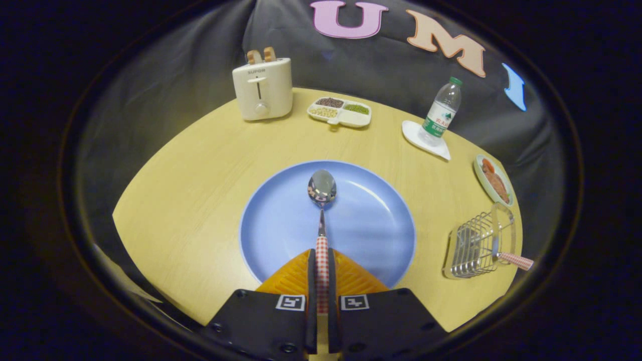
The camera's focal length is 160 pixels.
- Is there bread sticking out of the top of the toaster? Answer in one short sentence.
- Yes, bread is sticking out of the toaster's top.
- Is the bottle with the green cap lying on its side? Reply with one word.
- No
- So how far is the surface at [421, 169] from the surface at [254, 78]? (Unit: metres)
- 0.417 meters.
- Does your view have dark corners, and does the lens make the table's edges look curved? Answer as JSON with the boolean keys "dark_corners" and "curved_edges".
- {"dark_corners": true, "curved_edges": true}
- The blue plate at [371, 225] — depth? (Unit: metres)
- 0.206 meters.
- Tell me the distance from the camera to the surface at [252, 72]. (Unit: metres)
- 0.234 meters.
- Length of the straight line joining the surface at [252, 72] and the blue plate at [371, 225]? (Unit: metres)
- 0.397 meters.
